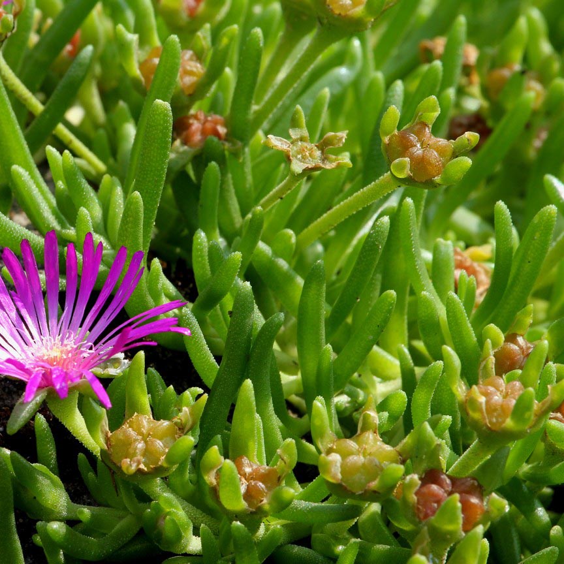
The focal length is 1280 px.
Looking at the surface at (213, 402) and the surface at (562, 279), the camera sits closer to the surface at (213, 402).
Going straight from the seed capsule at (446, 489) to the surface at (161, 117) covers 8.1 cm.
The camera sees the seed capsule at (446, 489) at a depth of 20.4 cm.
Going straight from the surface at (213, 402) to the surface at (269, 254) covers 3.5 cm.
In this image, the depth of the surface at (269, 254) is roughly 24.6 cm.
